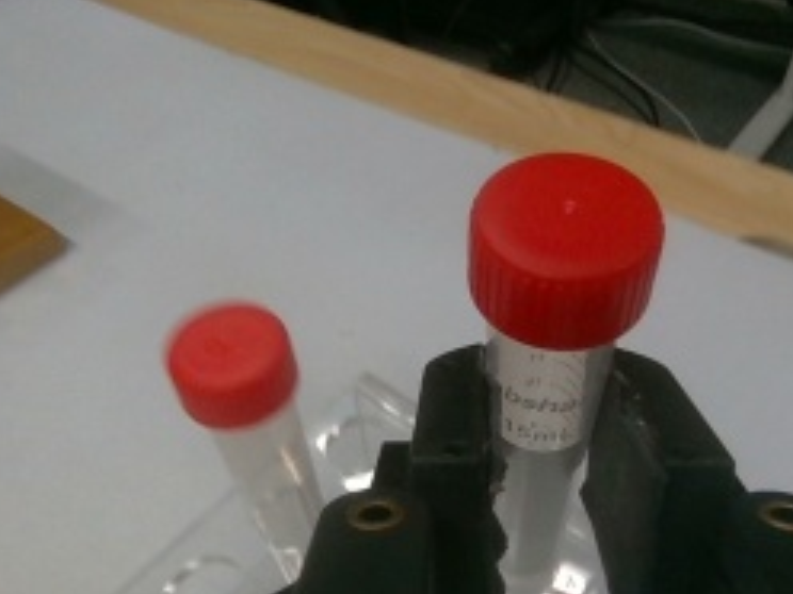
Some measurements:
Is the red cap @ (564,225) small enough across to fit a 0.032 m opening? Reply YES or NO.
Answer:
YES
